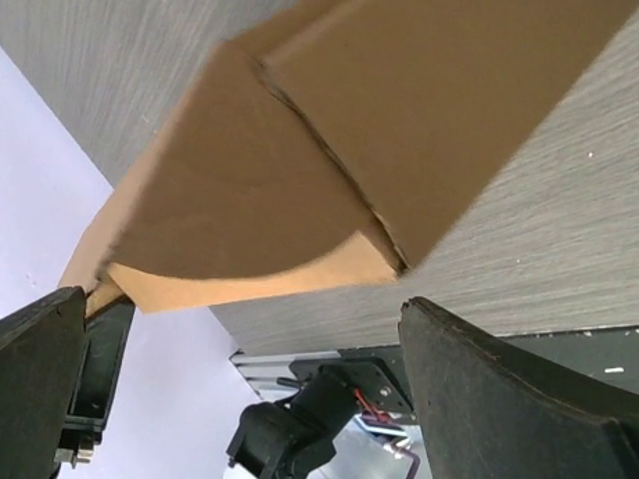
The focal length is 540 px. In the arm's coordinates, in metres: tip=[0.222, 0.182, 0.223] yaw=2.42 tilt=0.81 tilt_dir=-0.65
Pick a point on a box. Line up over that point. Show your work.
Box: at (337, 133)
Going straight down, the gripper lands at: (586, 21)
Offset right in the image ≈ -0.003 m
Offset up in the image ≈ 0.038 m (measured parallel to the ground, though from here the point appears below the landing spot)
Image right, in the arm's axes = (cos(yaw), sin(yaw)) = (cos(2.42), sin(2.42)) = (-0.751, 0.661)
Image up, in the arm's axes = (-sin(yaw), cos(yaw)) = (-0.661, -0.751)
Move = offset right · image right + offset up · image up = -0.003 · (-0.751, 0.661) + 0.038 · (-0.661, -0.751) = (-0.023, -0.031) m
New position = tip + move = (0.222, 0.182) + (-0.023, -0.031) = (0.199, 0.151) m
Length of the move = √((-0.023)² + (-0.031)²) = 0.039 m
Lined up before moving (within 0.02 m)? 0.039 ≥ 0.02, so no
